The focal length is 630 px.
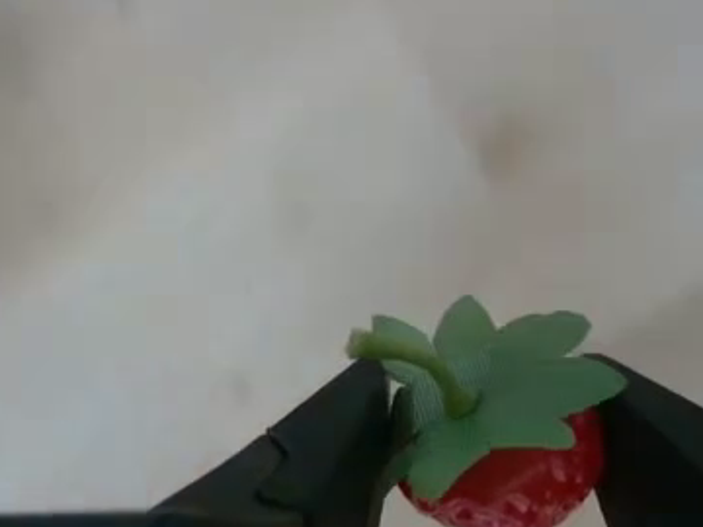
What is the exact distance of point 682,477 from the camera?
0.217 ft

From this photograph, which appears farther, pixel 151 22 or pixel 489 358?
pixel 151 22

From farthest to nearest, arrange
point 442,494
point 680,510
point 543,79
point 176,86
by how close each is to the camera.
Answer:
point 176,86 → point 543,79 → point 442,494 → point 680,510

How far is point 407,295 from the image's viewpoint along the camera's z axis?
0.152m

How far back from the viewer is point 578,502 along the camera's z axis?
0.298 feet

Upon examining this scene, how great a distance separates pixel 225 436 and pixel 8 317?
66 millimetres

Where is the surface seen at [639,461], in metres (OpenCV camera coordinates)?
(0.037, 0.026, 0.077)

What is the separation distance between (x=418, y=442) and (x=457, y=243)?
6.3cm

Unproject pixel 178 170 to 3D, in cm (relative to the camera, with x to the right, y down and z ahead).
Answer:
(-4.1, -2.2, 16.0)

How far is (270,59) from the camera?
150 mm

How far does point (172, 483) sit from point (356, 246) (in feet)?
0.275

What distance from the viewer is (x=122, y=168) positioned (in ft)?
0.538

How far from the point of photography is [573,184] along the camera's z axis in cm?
13.8

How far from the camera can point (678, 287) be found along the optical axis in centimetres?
13.6

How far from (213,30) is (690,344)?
0.434 feet

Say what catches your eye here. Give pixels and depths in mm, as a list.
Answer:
- toy strawberry (504, 467): 88 mm

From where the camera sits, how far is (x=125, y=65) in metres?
0.159

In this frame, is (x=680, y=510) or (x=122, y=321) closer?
(x=680, y=510)
